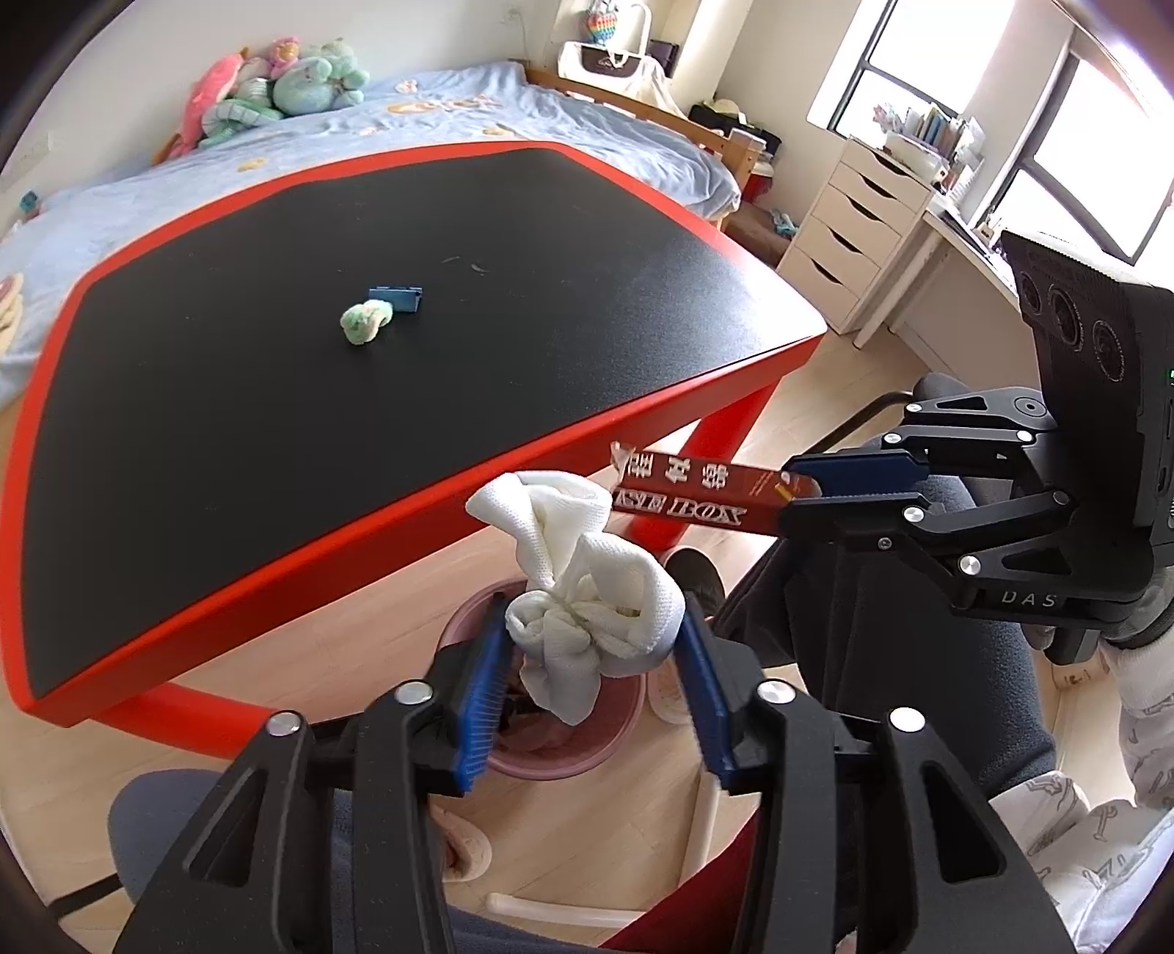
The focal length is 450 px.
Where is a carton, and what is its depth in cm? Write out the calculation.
Location: (683, 492)
Endpoints: (707, 527), (718, 460)
Size in pixels = √((718 - 707)² + (527 - 460)²) = 68 px
Physical size ≈ 2.4 cm
Depth = focal length × physical size / size in pixels = 450 × 2.4 / 68 = 15.9 cm
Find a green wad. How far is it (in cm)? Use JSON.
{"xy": [365, 320], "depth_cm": 21.7}
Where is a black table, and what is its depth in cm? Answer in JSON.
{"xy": [221, 441], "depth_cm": 17.4}
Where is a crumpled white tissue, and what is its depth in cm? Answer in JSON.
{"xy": [588, 588], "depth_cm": 10.3}
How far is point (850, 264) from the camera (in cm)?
119.4
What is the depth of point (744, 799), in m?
0.548
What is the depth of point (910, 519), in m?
0.117
